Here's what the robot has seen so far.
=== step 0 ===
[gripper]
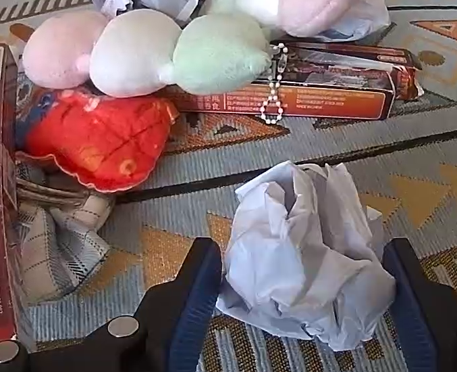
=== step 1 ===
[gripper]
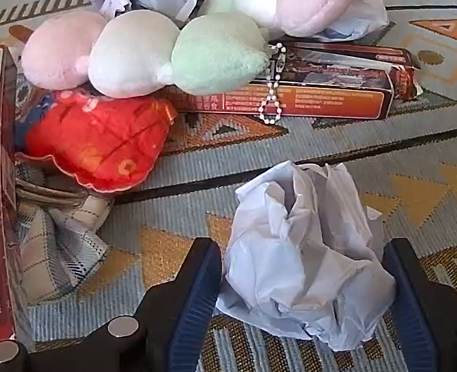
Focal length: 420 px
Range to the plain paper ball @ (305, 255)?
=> 0.098 m
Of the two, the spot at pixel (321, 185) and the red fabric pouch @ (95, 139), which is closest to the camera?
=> the spot at pixel (321, 185)
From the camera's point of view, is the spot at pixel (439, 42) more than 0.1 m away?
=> yes
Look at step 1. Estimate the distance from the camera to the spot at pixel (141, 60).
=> 0.161 m
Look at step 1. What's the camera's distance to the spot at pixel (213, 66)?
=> 0.156 m
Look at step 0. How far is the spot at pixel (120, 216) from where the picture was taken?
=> 0.167 m
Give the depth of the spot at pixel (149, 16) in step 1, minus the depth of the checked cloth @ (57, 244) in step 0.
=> 0.029 m
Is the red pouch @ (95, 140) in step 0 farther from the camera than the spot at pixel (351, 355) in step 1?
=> yes
